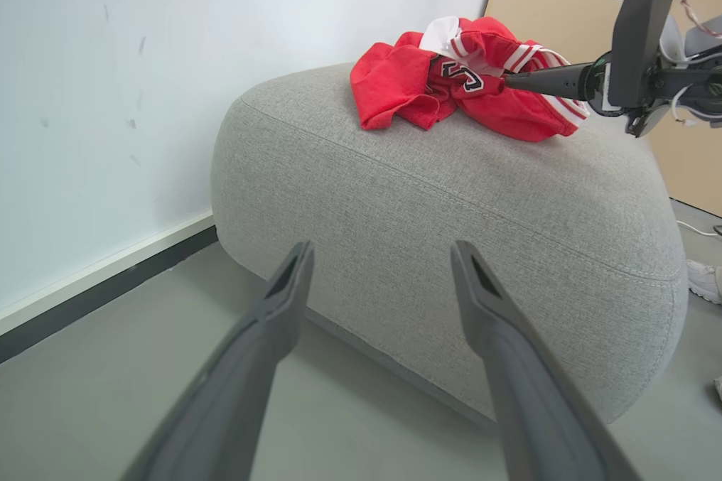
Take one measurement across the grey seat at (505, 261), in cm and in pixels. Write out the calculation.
True size ~ 51.5 cm
Edge pixels: (213, 202), (685, 298)
Size in pixels = sqrt((685 - 213)**2 + (298 - 202)**2) = 482 px
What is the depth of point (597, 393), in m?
0.31
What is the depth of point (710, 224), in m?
1.21
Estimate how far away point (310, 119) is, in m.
0.37
